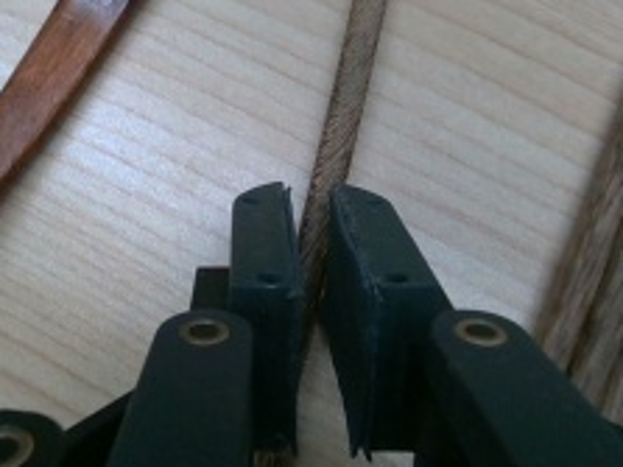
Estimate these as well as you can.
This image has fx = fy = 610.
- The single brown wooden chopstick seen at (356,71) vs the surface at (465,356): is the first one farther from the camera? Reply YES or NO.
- YES
